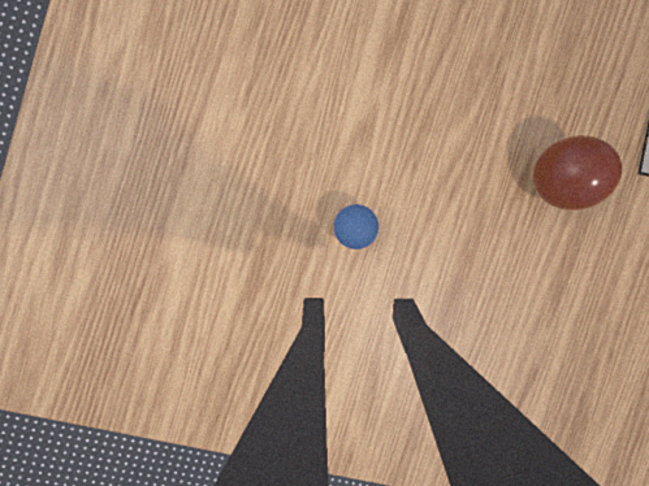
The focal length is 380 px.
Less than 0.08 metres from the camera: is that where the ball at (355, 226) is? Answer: No
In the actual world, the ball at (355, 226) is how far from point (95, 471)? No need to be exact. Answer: Approx. 1.15 metres
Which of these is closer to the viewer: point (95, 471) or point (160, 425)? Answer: Point (160, 425)
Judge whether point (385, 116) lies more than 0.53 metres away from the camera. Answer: No
